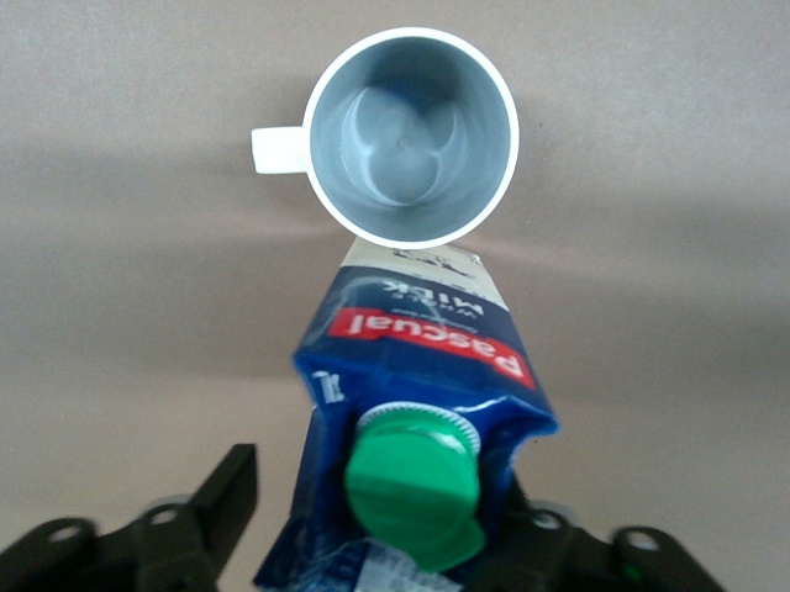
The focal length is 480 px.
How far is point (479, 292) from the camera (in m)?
0.185
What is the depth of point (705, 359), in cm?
31.7
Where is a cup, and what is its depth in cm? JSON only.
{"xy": [404, 144], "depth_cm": 26.9}
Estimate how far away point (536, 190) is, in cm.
28.1
